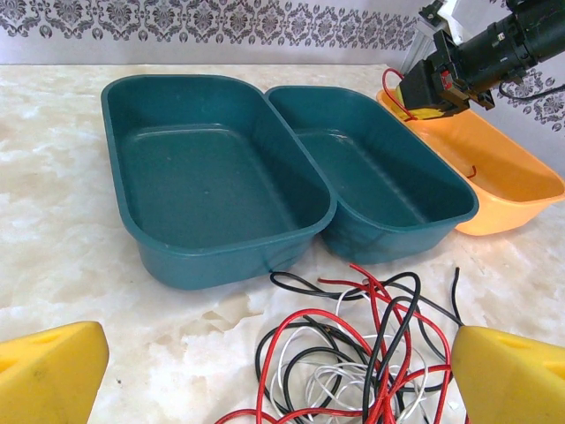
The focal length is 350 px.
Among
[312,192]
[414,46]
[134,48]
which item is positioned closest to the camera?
[312,192]

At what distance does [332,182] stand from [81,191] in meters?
0.263

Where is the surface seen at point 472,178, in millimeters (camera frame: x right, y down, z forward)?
(279, -51, 490)

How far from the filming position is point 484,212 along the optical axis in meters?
0.361

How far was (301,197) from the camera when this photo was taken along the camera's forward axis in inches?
12.78

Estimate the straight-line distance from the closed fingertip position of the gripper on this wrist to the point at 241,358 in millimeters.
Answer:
164

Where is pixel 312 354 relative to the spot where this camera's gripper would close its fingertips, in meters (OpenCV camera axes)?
(0.026, 0.069, 0.162)

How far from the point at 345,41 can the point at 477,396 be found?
0.720m

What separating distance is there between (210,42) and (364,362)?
51.3cm

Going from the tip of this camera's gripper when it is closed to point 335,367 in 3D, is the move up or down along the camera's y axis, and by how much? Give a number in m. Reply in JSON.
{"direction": "down", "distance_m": 0.074}

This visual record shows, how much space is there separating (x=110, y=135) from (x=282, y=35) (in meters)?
0.440

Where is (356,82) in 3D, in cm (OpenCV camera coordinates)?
(15.3, -25.3, 66.3)

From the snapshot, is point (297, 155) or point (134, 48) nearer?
point (297, 155)

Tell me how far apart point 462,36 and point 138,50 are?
431 mm

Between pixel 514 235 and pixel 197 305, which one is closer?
pixel 197 305

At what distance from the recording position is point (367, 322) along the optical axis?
0.939ft

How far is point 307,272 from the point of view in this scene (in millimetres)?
309

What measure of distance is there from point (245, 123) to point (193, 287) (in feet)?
0.732

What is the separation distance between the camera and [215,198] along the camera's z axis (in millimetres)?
343

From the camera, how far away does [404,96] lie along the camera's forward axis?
412 mm

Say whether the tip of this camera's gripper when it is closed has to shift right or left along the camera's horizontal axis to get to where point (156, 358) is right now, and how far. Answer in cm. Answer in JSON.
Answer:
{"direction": "left", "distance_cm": 8.0}

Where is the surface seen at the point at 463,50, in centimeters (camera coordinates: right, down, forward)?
(19.6, -17.1, 35.9)

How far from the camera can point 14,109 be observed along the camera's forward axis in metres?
0.378

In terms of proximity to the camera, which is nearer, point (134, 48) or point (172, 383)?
point (172, 383)

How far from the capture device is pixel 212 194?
1.135 ft

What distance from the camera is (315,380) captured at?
0.241 m

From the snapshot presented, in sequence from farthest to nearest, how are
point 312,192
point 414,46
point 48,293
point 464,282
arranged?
point 414,46
point 464,282
point 312,192
point 48,293
